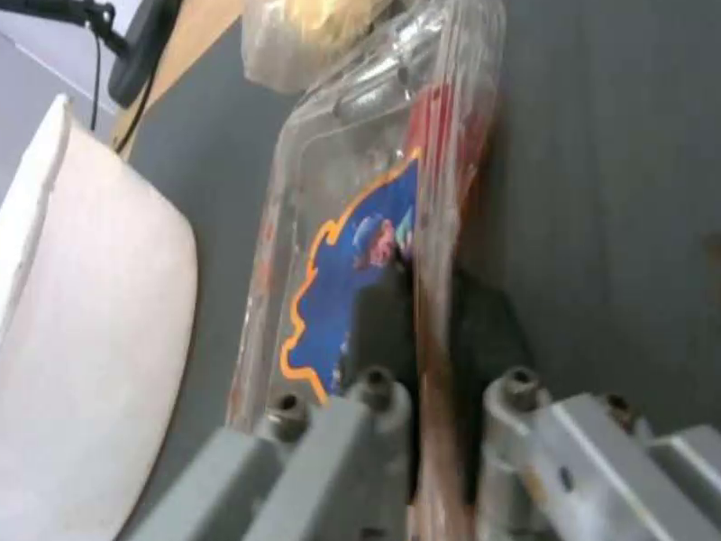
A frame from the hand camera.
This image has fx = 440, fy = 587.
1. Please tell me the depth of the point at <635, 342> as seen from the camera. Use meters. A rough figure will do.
0.10 m
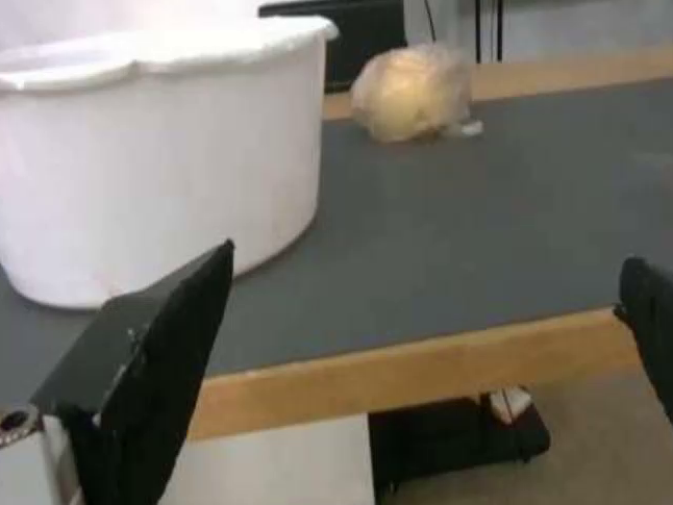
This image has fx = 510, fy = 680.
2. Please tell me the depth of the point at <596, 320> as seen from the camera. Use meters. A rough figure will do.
0.22 m
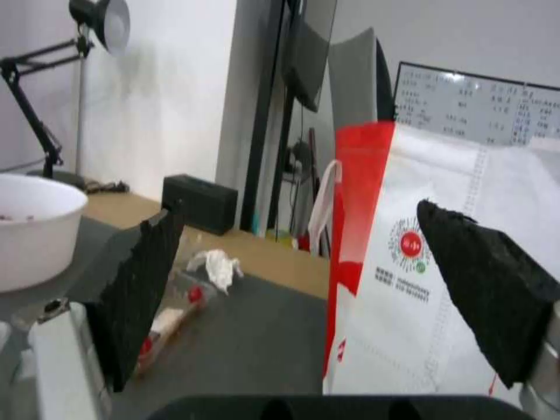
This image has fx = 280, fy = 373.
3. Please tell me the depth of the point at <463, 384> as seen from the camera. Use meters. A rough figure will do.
0.28 m
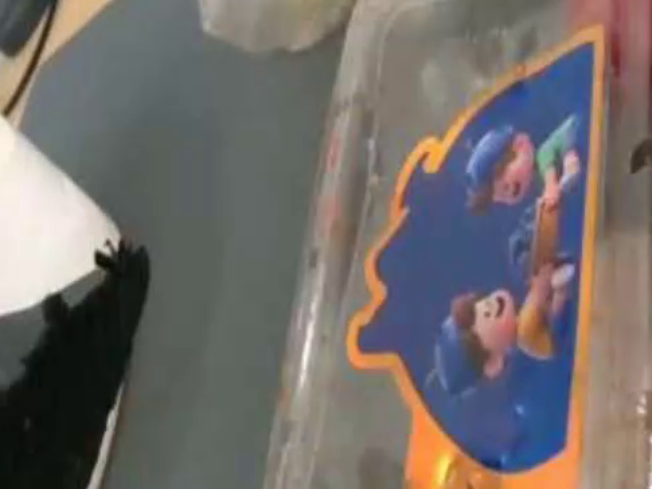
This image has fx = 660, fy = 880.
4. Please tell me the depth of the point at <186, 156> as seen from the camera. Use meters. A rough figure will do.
0.32 m
